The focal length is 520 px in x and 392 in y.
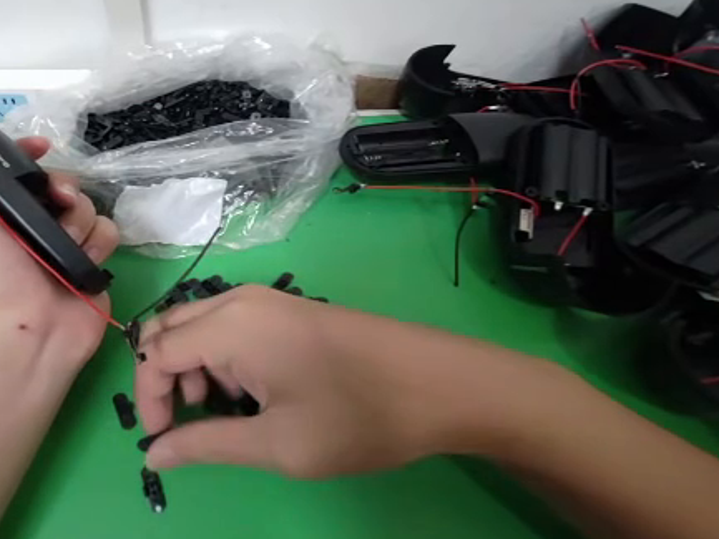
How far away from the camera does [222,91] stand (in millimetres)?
353

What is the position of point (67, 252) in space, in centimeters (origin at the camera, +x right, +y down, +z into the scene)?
(-10.2, -0.4, 17.4)

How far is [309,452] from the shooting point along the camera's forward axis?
19.7 centimetres

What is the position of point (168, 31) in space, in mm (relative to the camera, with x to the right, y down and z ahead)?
(-117, -213, 312)

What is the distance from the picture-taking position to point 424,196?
373 millimetres

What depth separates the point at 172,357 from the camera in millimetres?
206

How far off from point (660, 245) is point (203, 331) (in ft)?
0.839

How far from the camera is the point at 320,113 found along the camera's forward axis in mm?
316

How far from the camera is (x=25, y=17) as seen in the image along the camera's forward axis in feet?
0.826

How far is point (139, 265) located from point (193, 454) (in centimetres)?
13.3

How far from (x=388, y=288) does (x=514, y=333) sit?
63 millimetres

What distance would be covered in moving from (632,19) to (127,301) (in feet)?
1.334

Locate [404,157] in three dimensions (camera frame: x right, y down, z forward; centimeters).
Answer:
(2.9, -9.3, 35.6)

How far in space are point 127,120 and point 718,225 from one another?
0.338m

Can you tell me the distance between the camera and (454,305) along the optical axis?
335 millimetres

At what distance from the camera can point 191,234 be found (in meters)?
0.308

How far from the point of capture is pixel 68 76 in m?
0.291

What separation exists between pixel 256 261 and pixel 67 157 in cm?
13.6
